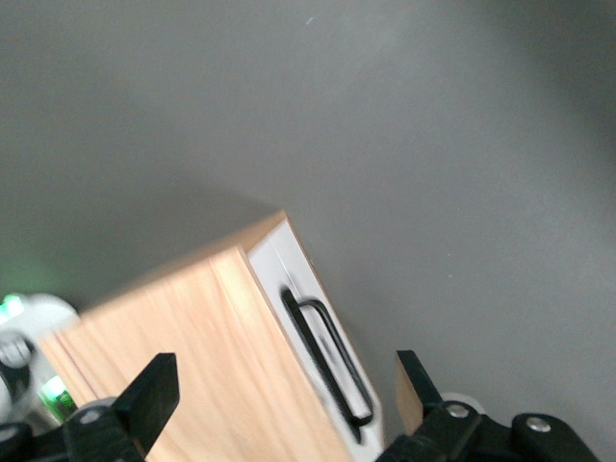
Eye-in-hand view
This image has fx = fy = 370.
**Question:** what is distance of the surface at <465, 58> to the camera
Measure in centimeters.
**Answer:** 46.4 cm

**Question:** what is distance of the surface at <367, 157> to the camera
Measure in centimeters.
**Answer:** 51.1 cm

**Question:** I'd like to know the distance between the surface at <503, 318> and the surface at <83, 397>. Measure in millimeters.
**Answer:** 551 mm

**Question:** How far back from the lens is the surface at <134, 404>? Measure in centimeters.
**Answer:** 11.5 cm

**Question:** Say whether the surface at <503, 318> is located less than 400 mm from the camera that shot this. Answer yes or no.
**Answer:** no

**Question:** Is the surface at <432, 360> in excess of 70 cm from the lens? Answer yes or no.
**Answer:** no

